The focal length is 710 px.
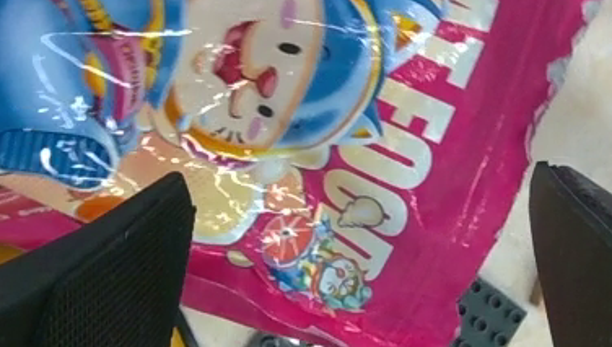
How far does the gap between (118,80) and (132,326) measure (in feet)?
0.489

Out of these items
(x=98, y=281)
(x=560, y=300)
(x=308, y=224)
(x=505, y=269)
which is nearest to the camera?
(x=98, y=281)

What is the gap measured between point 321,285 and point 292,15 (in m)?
0.106

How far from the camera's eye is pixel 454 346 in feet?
1.409

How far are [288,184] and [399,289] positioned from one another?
0.057 metres

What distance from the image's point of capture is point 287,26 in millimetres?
242

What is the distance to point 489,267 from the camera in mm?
443

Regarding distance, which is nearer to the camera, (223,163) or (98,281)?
(98,281)

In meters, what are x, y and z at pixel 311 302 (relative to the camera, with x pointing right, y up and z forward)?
(0.003, -0.050, 0.285)

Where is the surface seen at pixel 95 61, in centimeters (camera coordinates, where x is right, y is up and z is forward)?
(-7.1, 3.9, 24.4)

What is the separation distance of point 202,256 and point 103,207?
40mm

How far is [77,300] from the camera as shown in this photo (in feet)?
0.305

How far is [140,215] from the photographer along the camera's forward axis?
118 millimetres

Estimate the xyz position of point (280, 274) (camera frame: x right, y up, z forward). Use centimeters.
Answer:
(-0.9, -3.8, 27.7)

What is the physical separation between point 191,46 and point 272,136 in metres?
0.043

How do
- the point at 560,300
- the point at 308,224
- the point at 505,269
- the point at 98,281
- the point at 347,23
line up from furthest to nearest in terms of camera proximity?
the point at 505,269 > the point at 308,224 > the point at 347,23 > the point at 560,300 > the point at 98,281

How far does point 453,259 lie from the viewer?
0.843ft

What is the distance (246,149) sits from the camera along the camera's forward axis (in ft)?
0.856

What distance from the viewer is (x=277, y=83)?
253mm

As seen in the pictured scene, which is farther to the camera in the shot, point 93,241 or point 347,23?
point 347,23

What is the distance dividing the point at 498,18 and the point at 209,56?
0.103 meters

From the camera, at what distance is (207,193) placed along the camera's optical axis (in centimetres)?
26.1

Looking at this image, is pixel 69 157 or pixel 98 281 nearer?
pixel 98 281
